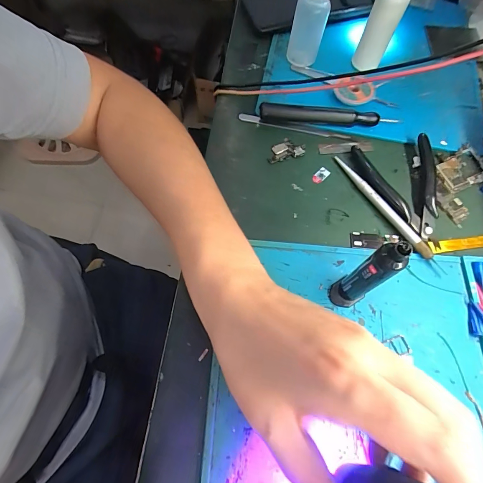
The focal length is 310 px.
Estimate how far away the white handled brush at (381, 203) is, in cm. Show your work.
Edge pixels: (336, 156), (431, 258)
Real size across the view ≈ 13.0 cm
Size in the image = sqrt((431 - 336)^2 + (258 - 156)^2) = 139 px
Depth = focal length * real size / size in the image = 310 * 13.0 / 139 = 29.0 cm
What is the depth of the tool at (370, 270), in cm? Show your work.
Edge pixels: (331, 302), (409, 244)
Real size across the view ≈ 6.7 cm
Size in the image = sqrt((409 - 331)^2 + (302 - 244)^2) = 97 px
Depth = focal length * real size / size in the image = 310 * 6.7 / 97 = 21.4 cm
